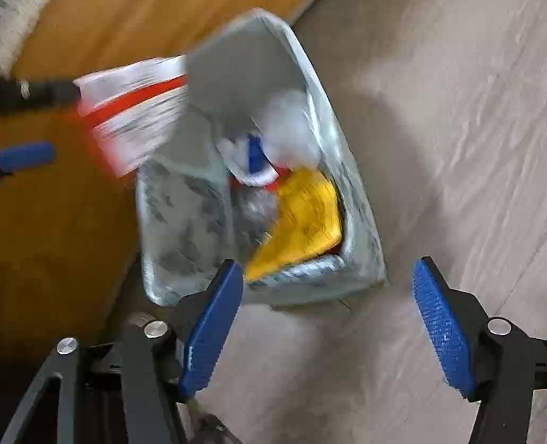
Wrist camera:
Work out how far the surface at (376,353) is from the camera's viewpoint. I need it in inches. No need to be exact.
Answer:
14 inches.
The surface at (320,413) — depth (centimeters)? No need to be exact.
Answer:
39 centimeters.
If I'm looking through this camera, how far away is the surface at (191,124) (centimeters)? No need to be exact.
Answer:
42 centimeters.
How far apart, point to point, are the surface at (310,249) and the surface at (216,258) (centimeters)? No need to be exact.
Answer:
19 centimeters.
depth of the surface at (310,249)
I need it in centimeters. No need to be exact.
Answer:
22 centimeters.
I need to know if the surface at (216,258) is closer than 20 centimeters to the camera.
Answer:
No.
